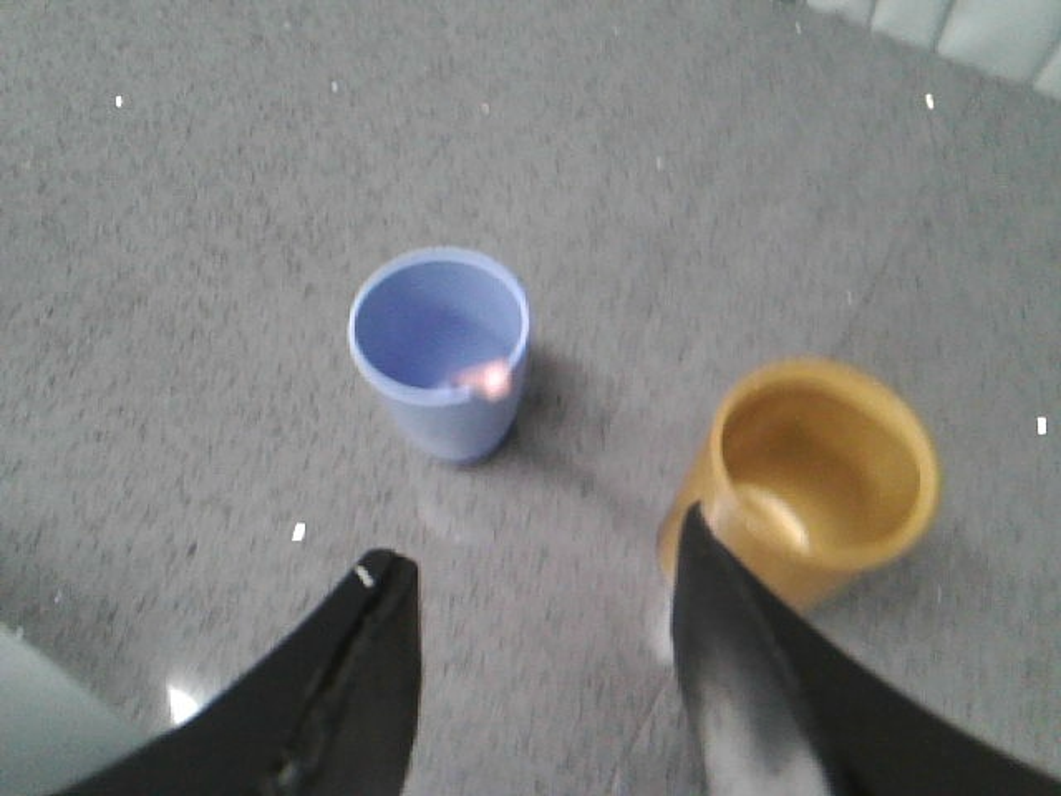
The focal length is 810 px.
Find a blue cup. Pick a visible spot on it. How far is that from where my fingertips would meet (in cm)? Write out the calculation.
Where the fingertips would meet: at (546, 602), depth ≈ 11.7 cm
Blue cup: at (443, 310), depth ≈ 40.0 cm
Forward = object depth − fingertip depth = 40.0 − 11.7 = 28.3 cm
Right of the fingertips ≈ -4.3 cm
Down from the fingertips ≈ -6.5 cm
Straight-line distance = √(forward² + right² + down²) = √(28.3² + (-4.3)² + (-6.5)²) = 29.4 cm
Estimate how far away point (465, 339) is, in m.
0.419
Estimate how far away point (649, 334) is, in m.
0.475
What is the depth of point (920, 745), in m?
0.066
